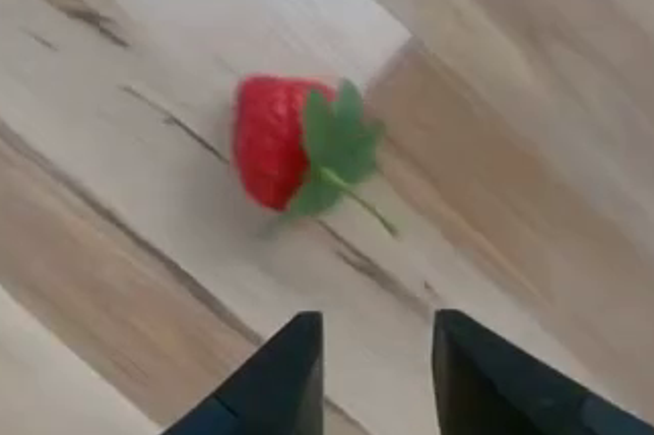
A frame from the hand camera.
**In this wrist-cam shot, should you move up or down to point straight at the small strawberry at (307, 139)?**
Looks like up.

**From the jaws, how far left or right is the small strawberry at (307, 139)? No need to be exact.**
Roughly 15 mm left.

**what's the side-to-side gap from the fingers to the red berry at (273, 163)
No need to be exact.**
Looks like 24 mm left.

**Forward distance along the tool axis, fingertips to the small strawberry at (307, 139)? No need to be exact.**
Close to 64 mm.

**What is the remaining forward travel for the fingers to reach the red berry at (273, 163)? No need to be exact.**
65 mm.

